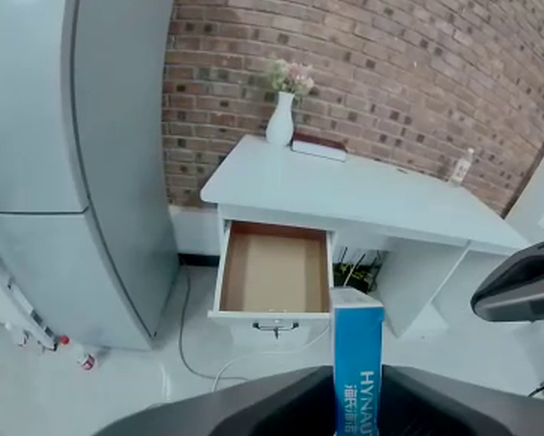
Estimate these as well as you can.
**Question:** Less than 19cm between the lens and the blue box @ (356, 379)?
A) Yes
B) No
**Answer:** A

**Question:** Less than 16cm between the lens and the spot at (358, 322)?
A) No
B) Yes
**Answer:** B

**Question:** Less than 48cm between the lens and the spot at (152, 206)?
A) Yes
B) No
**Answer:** B

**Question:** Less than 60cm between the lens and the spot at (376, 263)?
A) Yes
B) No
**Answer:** B

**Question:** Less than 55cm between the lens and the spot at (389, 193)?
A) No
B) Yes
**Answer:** A

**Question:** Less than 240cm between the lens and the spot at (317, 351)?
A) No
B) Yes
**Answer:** B

